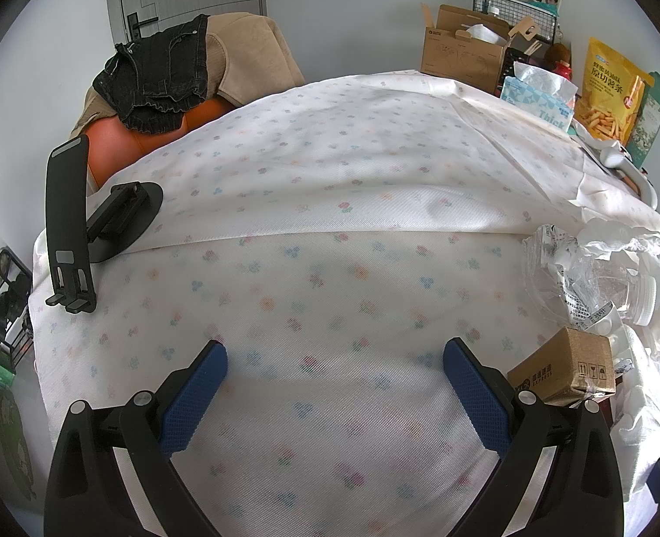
Prompt: Is point (230, 145) farther from the camera than point (403, 197)? (Y/N)
Response: Y

Prompt: Can you tell how much farther the camera is from point (483, 62) than from point (152, 333)?
Response: It's 21 centimetres farther away.

Prompt: What's the depth to point (365, 306)?
Response: Around 13 centimetres.

Prompt: How far into the scene is point (128, 146), counting from the camera?
Response: Point (128, 146) sits about 35 centimetres away.

Prompt: Depth reading at point (244, 408)?
Response: 10 centimetres.

